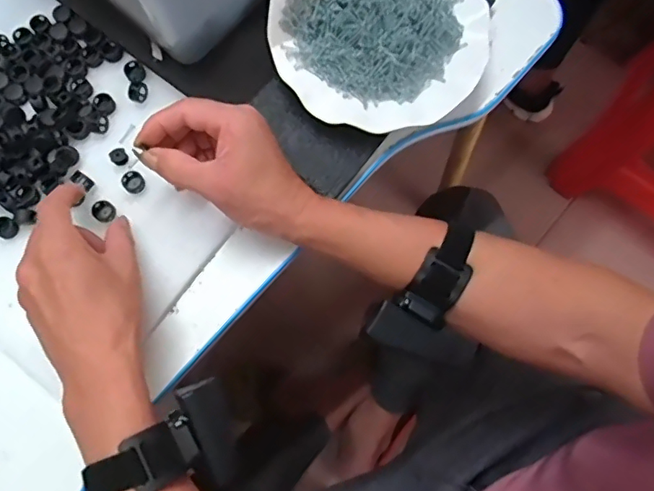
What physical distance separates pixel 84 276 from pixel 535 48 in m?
0.433

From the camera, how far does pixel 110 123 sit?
1.507ft

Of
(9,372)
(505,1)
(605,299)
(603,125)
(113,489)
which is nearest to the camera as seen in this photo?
(113,489)

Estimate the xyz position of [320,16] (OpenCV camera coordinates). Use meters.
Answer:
(-0.006, -0.192, 0.449)

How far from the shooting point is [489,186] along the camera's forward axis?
1195mm

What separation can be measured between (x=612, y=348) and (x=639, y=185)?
760 mm

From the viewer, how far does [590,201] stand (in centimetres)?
111.7

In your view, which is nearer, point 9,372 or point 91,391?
point 91,391

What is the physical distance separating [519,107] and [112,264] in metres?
1.047

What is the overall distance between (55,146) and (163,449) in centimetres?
26.6

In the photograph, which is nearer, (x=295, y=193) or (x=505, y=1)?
(x=295, y=193)

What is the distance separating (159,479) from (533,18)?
493mm

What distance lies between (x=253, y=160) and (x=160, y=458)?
0.204m

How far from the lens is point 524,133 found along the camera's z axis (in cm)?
118.9

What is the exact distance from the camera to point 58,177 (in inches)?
17.33

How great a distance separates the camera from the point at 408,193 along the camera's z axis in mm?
1150

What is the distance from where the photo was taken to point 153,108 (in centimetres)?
46.9

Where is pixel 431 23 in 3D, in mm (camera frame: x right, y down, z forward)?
(88, -188, 453)

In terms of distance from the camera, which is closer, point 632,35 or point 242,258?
point 242,258

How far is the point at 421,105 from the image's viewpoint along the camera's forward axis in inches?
17.53

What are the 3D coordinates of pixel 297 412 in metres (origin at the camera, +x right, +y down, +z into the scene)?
(-0.054, 0.303, 0.969)

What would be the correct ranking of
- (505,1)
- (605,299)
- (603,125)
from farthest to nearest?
(603,125) > (505,1) > (605,299)

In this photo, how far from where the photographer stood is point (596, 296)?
1.201 ft
